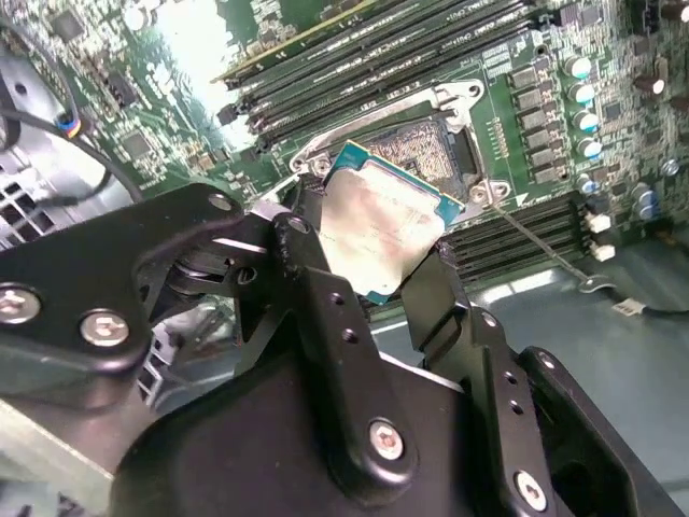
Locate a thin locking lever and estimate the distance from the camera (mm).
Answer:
(538, 243), 244 mm

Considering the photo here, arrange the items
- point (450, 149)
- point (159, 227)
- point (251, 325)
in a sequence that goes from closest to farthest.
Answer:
point (159, 227) → point (251, 325) → point (450, 149)

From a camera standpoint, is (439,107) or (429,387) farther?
(439,107)

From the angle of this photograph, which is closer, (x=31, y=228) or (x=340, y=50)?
(x=340, y=50)

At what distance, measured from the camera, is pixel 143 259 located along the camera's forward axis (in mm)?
75

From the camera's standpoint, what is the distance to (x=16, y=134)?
0.700 ft

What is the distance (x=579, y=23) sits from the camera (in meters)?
0.184

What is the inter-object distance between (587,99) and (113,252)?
0.206 m

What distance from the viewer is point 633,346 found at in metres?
0.201

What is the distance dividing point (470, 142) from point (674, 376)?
0.138 meters

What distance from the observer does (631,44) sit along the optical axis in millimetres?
187

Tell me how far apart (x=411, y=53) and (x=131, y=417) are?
18.5cm

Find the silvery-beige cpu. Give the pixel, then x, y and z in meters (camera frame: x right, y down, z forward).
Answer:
[379,228], at (0.012, -0.009, 0.143)

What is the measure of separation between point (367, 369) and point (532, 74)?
17.6 centimetres

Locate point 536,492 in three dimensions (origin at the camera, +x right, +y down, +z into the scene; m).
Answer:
(0.031, 0.038, 0.067)

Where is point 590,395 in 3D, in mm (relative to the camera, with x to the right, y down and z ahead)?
(112, 63, 192)

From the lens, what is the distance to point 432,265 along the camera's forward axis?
145 millimetres

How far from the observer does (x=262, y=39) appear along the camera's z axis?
7.61 inches

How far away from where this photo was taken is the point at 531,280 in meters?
0.259
